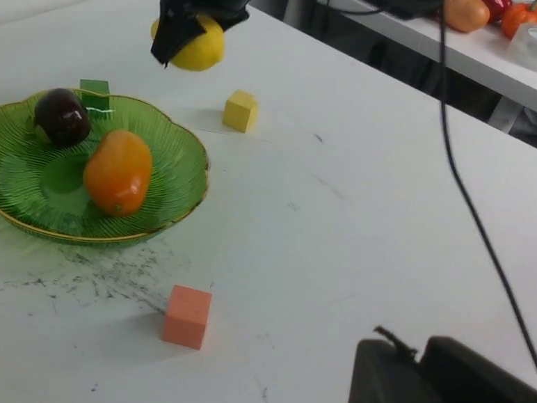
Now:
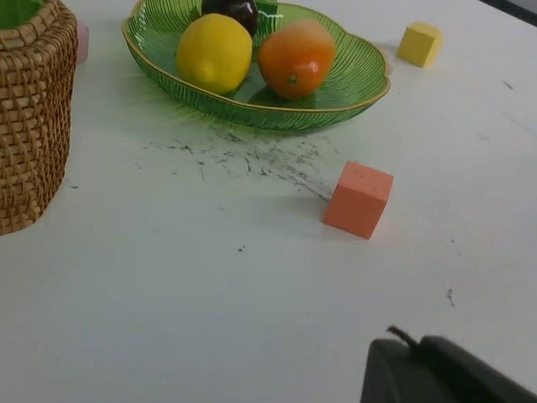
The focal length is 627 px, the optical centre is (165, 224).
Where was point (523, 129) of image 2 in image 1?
[328, 189]
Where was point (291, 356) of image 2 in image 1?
out of view
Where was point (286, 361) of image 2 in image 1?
out of view
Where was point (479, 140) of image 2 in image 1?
[291, 211]
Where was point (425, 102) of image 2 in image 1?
[247, 175]
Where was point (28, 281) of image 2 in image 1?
out of view
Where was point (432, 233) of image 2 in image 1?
[250, 328]
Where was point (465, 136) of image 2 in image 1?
[279, 210]
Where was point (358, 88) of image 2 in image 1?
[185, 185]
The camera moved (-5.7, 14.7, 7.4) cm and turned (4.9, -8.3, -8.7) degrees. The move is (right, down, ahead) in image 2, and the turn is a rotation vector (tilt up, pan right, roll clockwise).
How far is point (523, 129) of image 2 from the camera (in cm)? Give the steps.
Same point in image 1: (328, 189)
Lens distortion: small
With the camera's turn undone = (328, 189) rotated by (-4.9, 8.3, 8.7) degrees = (429, 276)
Disparity in y = 276 - 129 = 147 px
Pixels from centre = 276 - 224 = 52 px
Depth = (focal length * move down - pixels from centre * move ahead) / disparity = (627 * 14.7 - 52 * 7.4) / 147 = (9216.9 - 384.8) / 147 = 8832.1 / 147 = 60.1 cm
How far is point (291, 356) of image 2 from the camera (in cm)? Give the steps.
Same point in image 1: out of view, so can't triangulate
Depth by eye ~ 35.2 cm
